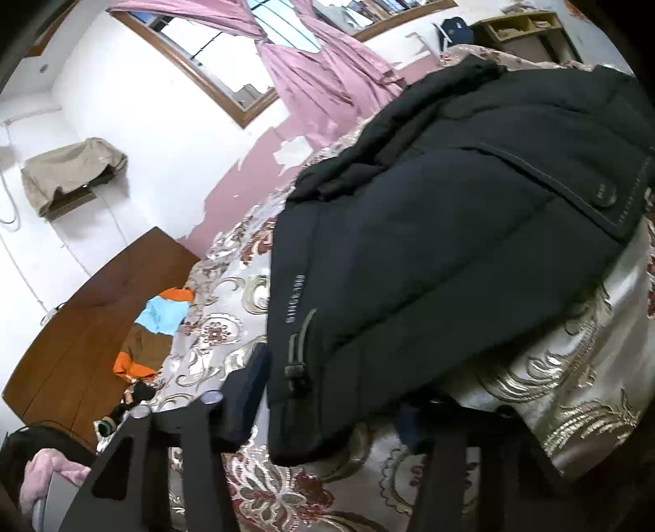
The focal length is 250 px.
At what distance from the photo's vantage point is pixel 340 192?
332 mm

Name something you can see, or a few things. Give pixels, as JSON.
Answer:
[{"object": "brown headboard", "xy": [82, 327]}, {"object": "drawcord toggle", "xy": [295, 368]}, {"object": "floral satin bedspread", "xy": [573, 389]}, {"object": "large black padded jacket", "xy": [450, 246]}]

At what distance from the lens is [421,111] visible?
0.875 ft

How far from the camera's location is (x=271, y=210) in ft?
2.204

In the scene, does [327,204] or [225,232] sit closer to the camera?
[327,204]

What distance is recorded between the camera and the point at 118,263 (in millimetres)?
1011

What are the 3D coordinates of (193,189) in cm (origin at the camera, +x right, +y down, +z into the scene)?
(-83.3, -61.5, 138.3)

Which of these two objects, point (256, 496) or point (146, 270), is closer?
point (256, 496)

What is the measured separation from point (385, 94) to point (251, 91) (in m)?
0.787

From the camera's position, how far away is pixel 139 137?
3.705ft

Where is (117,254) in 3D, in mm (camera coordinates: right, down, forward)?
(-1116, -168, 1027)

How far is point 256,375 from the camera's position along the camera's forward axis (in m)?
0.092

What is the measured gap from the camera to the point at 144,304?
3.310ft

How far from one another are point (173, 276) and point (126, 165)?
3.053 ft

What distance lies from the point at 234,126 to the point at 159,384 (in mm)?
1368

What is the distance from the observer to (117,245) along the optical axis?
42.94 inches

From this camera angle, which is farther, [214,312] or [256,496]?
[214,312]

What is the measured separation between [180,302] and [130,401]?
0.488m
